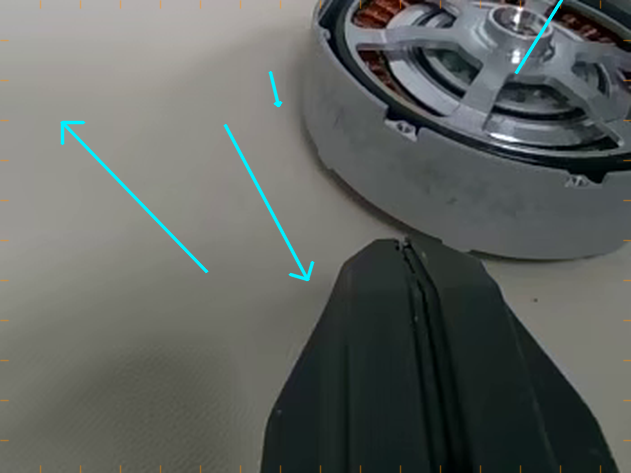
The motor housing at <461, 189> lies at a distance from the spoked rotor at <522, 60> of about 4.1 cm.
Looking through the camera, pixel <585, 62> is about 16.6 cm away.
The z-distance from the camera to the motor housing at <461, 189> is 14.3 cm.
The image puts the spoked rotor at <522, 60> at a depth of 16.1 cm.
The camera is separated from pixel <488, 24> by 16.4 cm.
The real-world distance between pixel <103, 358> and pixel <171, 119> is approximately 6.4 cm.
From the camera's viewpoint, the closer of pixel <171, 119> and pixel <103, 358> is pixel <103, 358>.
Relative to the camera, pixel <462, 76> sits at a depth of 15.8 cm.
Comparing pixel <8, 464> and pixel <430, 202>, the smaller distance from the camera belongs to pixel <8, 464>.
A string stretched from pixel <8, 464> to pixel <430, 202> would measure 8.9 cm.
